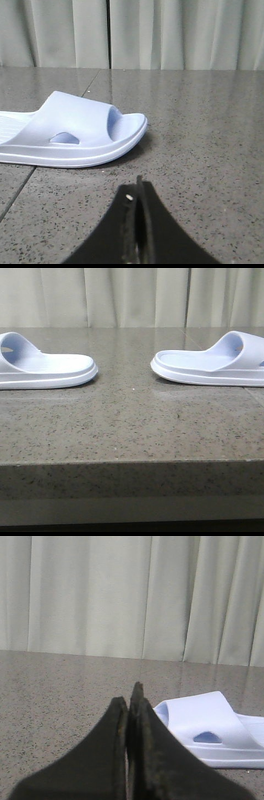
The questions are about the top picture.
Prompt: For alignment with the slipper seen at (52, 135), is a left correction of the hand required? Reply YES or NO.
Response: YES

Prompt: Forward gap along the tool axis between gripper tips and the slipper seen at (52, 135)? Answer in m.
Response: 0.176 metres more.

